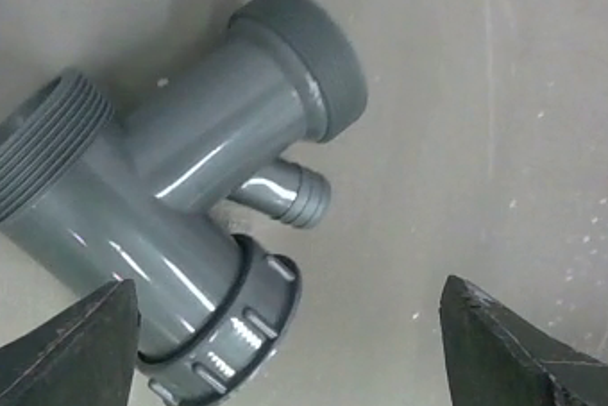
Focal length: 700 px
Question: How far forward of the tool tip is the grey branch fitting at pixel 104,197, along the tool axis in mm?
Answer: 55 mm.

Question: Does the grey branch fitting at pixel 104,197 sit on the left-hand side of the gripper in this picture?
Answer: Yes.

